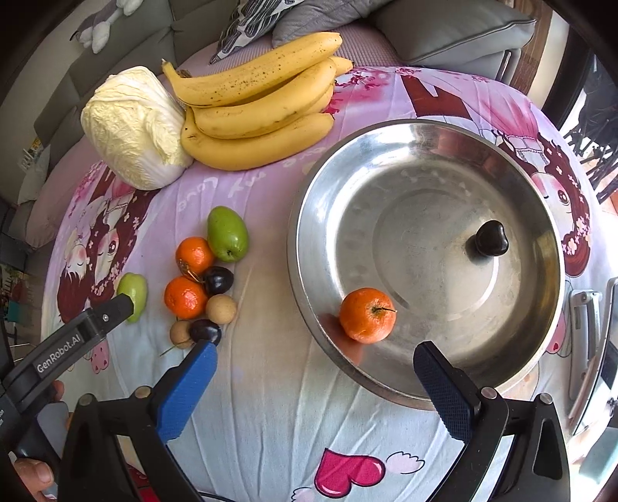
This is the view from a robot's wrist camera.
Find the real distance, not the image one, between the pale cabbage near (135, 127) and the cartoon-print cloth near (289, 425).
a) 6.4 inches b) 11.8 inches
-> b
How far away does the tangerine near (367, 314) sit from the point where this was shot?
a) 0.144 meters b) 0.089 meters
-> a
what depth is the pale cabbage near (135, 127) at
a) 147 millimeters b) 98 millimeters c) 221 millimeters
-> a
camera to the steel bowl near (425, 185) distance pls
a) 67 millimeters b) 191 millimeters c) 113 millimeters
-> b
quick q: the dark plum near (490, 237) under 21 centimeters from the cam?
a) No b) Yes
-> b
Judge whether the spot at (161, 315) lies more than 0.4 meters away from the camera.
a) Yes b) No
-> b
